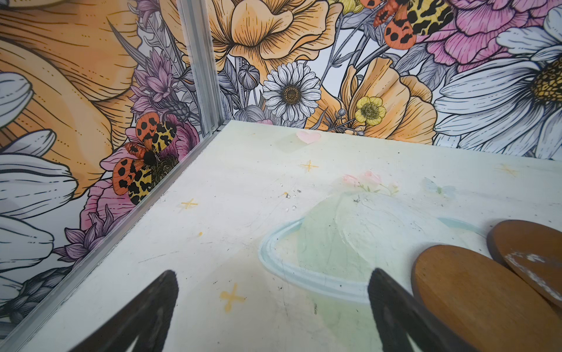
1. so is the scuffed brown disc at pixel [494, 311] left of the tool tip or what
Nope
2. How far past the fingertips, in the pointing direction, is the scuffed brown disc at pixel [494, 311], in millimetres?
~40 millimetres
